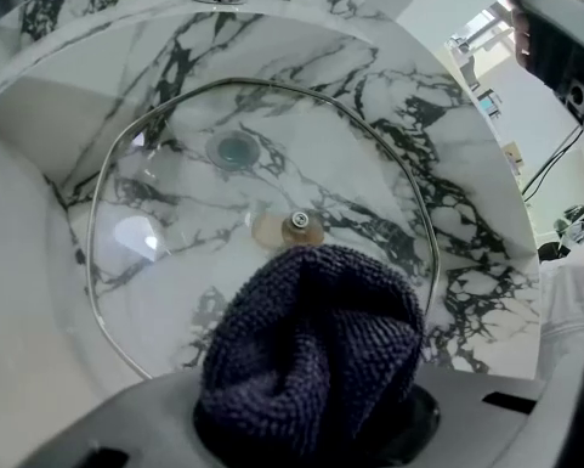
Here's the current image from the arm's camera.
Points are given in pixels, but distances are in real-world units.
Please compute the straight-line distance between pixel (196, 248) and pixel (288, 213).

9.8 cm

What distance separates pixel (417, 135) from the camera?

19.5 cm

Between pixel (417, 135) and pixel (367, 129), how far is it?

8.0 cm

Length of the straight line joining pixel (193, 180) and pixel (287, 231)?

10.9 cm

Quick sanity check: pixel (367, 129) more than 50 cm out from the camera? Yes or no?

no

